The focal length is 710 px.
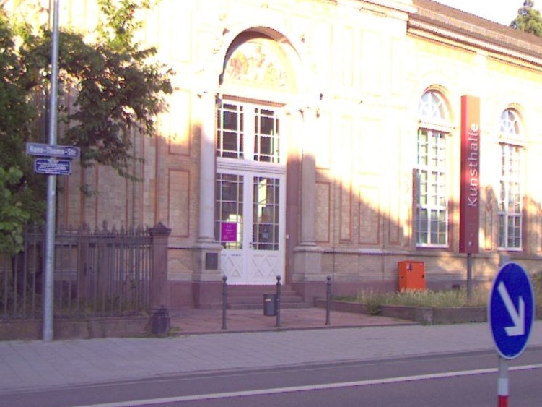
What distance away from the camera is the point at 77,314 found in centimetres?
1271

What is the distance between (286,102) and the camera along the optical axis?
22.0 meters

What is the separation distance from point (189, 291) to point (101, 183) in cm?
369

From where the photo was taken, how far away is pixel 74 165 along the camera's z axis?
1781 centimetres

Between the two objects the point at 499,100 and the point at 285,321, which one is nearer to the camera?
the point at 285,321

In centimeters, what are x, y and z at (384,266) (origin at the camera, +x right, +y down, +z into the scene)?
(369, 203, 2391)

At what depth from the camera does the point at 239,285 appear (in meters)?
20.6

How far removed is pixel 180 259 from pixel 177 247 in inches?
13.0

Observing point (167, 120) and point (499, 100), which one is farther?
point (499, 100)

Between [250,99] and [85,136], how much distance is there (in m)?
7.75

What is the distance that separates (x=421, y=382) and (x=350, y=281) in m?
13.5

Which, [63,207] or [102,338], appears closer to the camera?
[102,338]

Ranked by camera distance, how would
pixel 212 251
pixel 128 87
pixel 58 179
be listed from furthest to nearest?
pixel 212 251
pixel 58 179
pixel 128 87

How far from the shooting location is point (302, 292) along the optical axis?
21118mm

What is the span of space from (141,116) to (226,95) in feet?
18.0

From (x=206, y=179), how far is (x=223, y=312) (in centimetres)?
429

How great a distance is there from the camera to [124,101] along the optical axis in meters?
15.6

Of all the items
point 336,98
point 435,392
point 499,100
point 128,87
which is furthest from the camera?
point 499,100

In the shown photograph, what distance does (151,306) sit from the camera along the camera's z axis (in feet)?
43.9

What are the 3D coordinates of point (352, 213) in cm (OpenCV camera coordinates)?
(257, 32, 2330)

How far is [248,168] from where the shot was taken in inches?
844

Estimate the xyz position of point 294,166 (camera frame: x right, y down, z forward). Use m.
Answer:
(0.64, -1.05, 21.99)

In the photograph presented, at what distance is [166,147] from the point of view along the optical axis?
19490 mm
